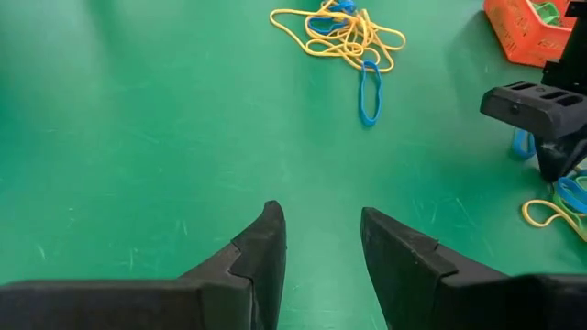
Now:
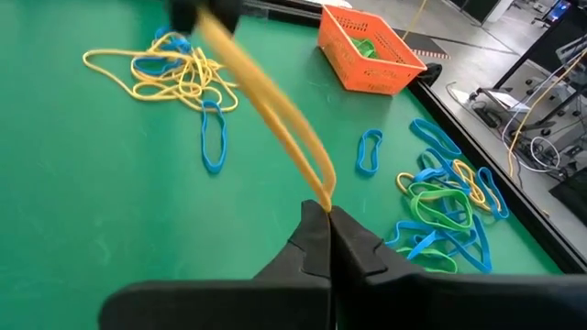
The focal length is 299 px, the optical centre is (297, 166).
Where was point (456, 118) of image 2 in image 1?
out of view
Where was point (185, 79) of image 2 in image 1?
[349, 39]
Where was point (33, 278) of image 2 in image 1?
[243, 179]
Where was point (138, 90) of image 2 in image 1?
[309, 46]
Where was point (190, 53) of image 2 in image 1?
[354, 14]
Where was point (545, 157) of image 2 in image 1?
out of view
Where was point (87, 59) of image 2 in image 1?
[273, 16]
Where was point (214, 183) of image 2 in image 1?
[368, 136]
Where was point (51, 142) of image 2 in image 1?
[250, 83]
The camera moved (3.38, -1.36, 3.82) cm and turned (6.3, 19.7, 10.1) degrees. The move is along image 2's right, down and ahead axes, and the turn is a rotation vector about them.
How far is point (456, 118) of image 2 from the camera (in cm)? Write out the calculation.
Match in image 1: out of view, so can't triangulate
Estimated depth ≈ 41.8 cm
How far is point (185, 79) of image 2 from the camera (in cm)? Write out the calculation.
Match in image 1: (349, 39)
Lens distortion: small
Corrected for the turn = (349, 39) rotated by (-6.3, -19.7, -10.1) degrees = (226, 77)
Shift in x = 226 − 185 = 41 px
Pixels from centre = 226 − 297 = -71 px
Depth = (focal length × move right − pixels from centre × move ahead) / shift = (299 × 3.38 − (-71) × 3.82) / 41 = (1010.62 − (-271.22)) / 41 = 1281.84 / 41 = 31.3 cm
